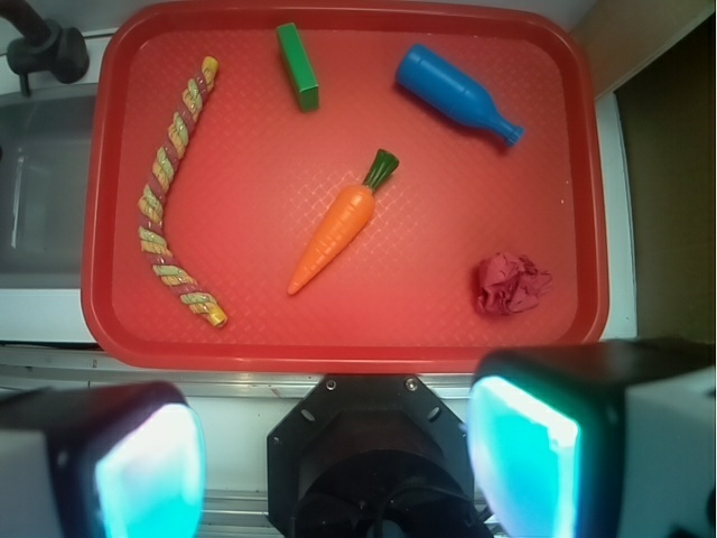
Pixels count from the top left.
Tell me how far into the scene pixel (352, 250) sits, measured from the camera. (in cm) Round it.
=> 29cm from the camera.
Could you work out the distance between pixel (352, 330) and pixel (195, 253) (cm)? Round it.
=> Around 14cm, point to point.
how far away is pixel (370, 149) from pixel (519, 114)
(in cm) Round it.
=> They're about 13cm apart.
